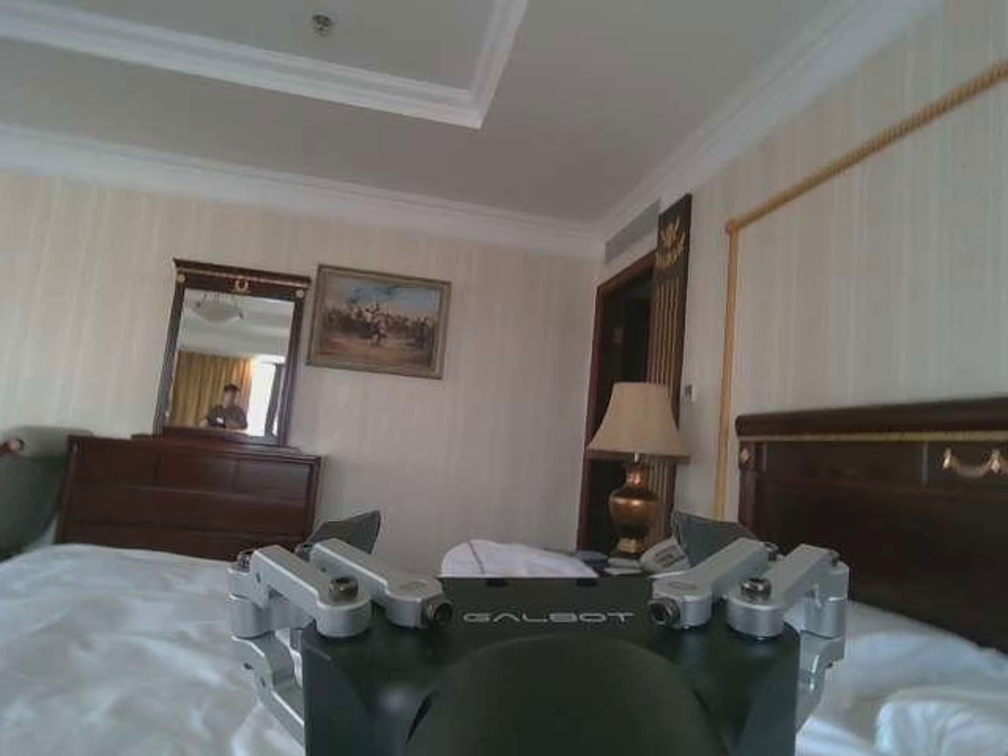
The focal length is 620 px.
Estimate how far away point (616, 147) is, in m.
3.041
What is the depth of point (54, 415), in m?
3.295
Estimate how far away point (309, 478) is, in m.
3.114
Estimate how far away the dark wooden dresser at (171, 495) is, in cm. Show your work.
Physical size: about 114.9 cm
Endpoints: (65, 486), (314, 508)
Size in the image = sqrt((314 - 65)^2 + (508 - 486)^2) = 250 px
Distance from the camera = focal length * physical size / size in the image = 620 * 114.9 / 250 = 285.0 cm
